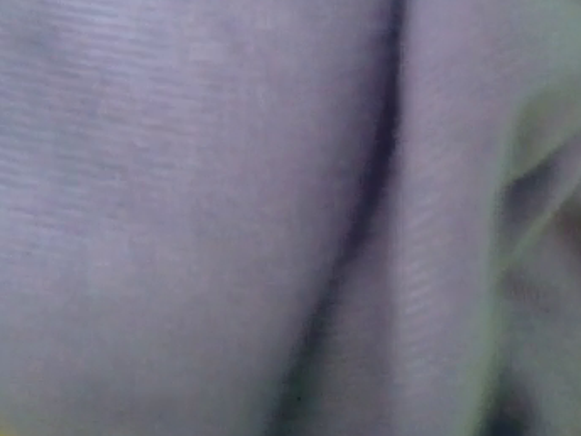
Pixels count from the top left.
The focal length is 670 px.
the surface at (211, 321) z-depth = 2.4 inches
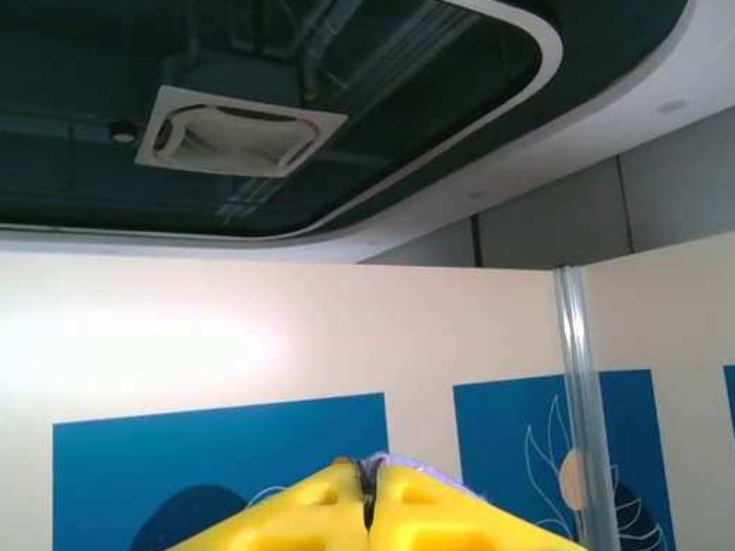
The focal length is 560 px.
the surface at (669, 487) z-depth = 33.7 inches
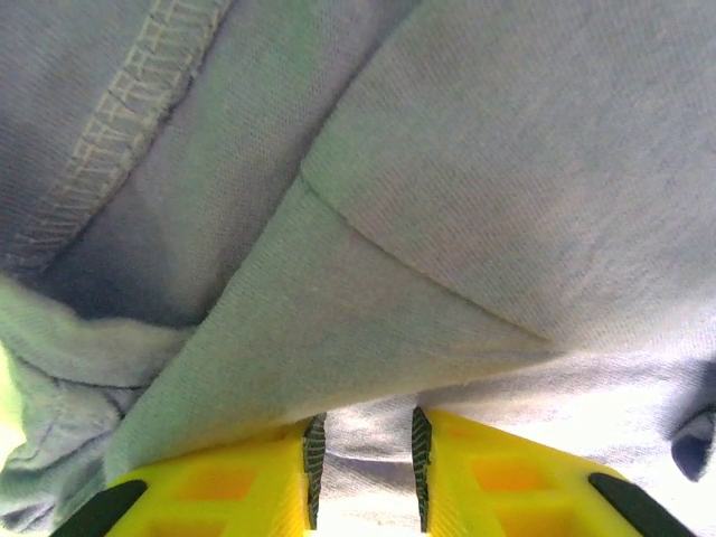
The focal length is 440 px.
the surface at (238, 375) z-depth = 2.5 inches
